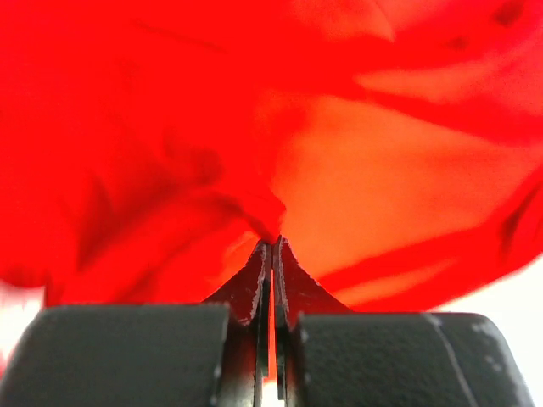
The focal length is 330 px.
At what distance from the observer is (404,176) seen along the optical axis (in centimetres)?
18.5

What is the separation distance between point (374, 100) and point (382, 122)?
0.01m

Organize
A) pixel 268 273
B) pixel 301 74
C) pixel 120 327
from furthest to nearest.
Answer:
pixel 301 74, pixel 268 273, pixel 120 327

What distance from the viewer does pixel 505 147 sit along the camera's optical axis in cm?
18.9

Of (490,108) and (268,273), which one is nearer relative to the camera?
(268,273)

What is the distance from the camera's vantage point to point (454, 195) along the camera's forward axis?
0.626 feet

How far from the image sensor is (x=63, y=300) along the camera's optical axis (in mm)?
148

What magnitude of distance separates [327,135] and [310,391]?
0.499 feet

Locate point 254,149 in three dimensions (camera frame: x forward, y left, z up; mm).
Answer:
(160, 10, 27)

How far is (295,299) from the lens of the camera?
82mm

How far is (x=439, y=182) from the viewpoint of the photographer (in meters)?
0.19

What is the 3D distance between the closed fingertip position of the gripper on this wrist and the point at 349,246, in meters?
0.06

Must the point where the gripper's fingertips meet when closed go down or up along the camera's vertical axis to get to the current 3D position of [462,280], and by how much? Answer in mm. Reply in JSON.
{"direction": "down", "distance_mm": 29}

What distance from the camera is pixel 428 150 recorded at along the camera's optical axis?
0.18 m

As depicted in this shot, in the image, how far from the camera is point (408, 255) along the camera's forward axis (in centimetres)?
19.9

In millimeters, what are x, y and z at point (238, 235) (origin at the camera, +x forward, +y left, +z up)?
(167, 19, -15)

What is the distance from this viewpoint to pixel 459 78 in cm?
17.4

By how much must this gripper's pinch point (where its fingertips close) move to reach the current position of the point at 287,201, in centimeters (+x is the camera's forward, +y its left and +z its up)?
(2.3, -0.7, 2.0)

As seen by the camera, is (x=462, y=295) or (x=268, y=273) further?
(x=462, y=295)

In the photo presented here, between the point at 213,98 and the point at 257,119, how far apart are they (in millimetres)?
22

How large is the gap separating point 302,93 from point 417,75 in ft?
0.21

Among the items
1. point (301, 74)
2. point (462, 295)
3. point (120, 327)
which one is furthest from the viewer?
point (462, 295)

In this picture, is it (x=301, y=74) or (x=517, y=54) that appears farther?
(x=517, y=54)

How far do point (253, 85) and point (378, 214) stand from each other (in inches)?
3.84

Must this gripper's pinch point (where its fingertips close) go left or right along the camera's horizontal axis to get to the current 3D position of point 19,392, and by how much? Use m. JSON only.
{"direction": "left", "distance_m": 0.021}

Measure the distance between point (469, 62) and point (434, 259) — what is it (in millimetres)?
112

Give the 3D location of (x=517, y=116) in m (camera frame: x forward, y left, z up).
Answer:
(0.186, -0.137, 0.050)
